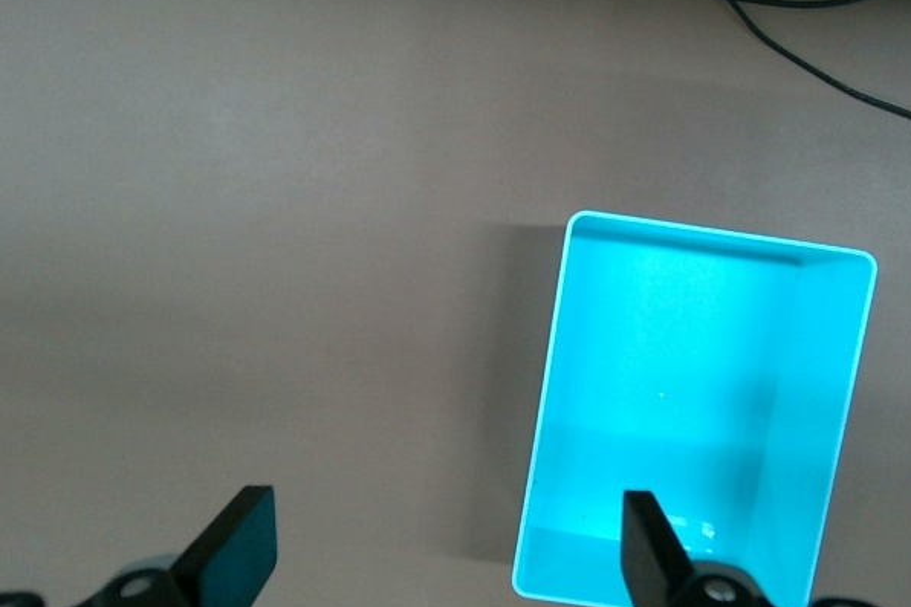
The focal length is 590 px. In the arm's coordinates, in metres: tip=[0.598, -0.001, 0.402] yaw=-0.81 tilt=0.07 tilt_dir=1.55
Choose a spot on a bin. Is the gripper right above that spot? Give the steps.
Bin: at (849, 373)
Where the gripper would land: (500, 322)
Offset right in the picture ~ 0.275 m
Offset up in the picture ~ -0.033 m
Picture right, in the arm's axes = (cos(yaw), sin(yaw)) = (cos(-0.81), sin(-0.81)) = (0.689, -0.724)
Picture up, in the arm's axes = (-sin(yaw), cos(yaw)) = (0.724, 0.689)
Move = offset right * picture right + offset up * picture up = 0.275 * (0.689, -0.724) + (-0.033) * (0.724, 0.689) = (0.166, -0.222) m
Target = tip + move = (0.598, -0.001) + (0.166, -0.222) = (0.764, -0.223) m
Length of the move = sqrt(0.166**2 + (-0.222)**2) = 0.277 m
Lined up (within 0.02 m)? 0.277 >= 0.02, so no
